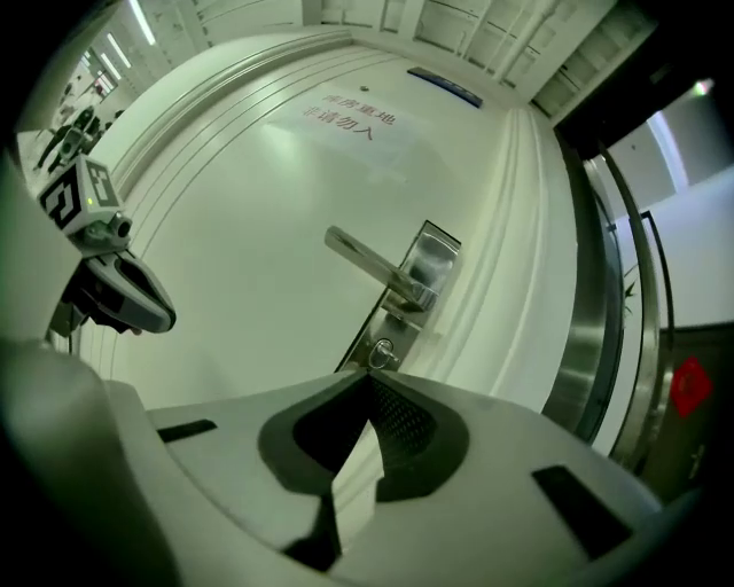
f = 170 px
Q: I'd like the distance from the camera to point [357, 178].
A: 25.7 cm.
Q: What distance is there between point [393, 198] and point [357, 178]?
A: 7.0 cm.
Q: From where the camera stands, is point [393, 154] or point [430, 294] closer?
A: Point [430, 294].
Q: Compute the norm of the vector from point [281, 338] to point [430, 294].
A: 19.5 cm.
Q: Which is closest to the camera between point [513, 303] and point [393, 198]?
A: Point [513, 303].
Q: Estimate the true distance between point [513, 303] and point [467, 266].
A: 8.6 cm.
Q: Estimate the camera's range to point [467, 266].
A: 24.5 cm.
